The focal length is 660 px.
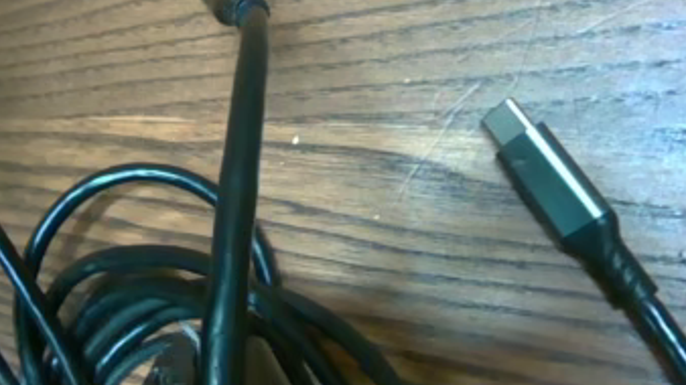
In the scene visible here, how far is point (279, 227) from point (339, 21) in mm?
51

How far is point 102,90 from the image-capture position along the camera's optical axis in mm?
173

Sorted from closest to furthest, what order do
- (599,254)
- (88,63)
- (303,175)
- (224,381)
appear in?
(224,381) → (599,254) → (303,175) → (88,63)

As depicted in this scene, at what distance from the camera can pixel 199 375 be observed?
79mm

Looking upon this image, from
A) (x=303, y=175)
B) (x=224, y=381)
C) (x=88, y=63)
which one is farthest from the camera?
(x=88, y=63)

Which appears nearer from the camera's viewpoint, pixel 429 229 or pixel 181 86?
pixel 429 229

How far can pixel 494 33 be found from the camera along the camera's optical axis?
0.476 ft

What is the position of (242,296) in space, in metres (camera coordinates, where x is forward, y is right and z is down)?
(0.085, -0.013, 0.013)

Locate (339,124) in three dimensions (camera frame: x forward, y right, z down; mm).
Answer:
(153, -1, -16)

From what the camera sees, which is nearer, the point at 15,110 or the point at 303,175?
the point at 303,175

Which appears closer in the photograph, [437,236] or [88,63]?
[437,236]

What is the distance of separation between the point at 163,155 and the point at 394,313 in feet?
0.227

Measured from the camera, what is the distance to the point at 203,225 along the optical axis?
160 millimetres

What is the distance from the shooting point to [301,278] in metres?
0.151

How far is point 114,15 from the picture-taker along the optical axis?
0.575 feet

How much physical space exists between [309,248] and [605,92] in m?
0.069

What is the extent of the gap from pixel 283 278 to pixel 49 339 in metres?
0.058

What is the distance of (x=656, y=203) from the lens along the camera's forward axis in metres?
0.134

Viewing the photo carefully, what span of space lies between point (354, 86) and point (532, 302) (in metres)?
0.059

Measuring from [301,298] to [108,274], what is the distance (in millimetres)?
53

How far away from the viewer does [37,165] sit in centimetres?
17.7

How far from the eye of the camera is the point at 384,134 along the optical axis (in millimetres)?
150

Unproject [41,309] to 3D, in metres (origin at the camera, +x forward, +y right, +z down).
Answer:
(0.150, -0.071, 0.028)
